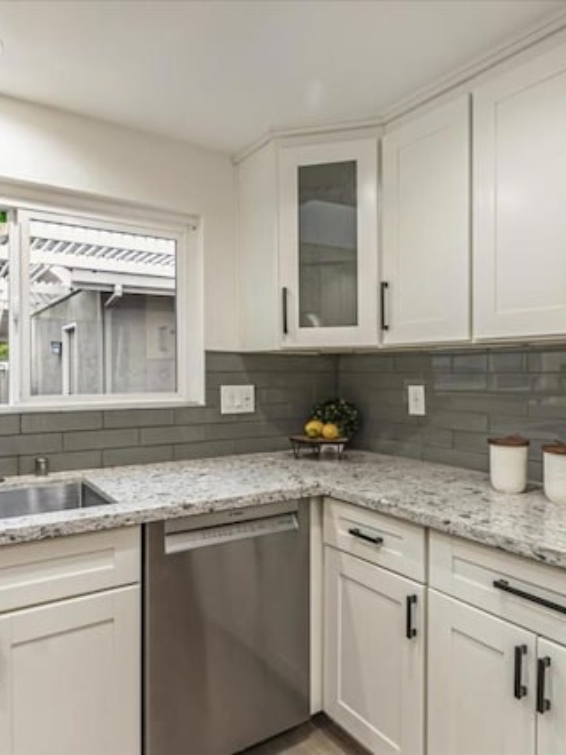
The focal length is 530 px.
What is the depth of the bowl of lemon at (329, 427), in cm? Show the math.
Opposite edges: (344, 398), (297, 457)
Actual size ≈ 34.5 cm
Apparent size = √((344 - 297)² + (457 - 398)²) = 75 px
Depth = focal length · actual size / apparent size = 530 · 34.5 / 75 = 243.8 cm
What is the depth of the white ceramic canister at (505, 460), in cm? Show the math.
Opposite edges: (508, 435), (508, 494)
Actual size ≈ 18.0 cm
Apparent size = 494 - 435 = 59 px
Depth = focal length · actual size / apparent size = 530 · 18.0 / 59 = 161.7 cm
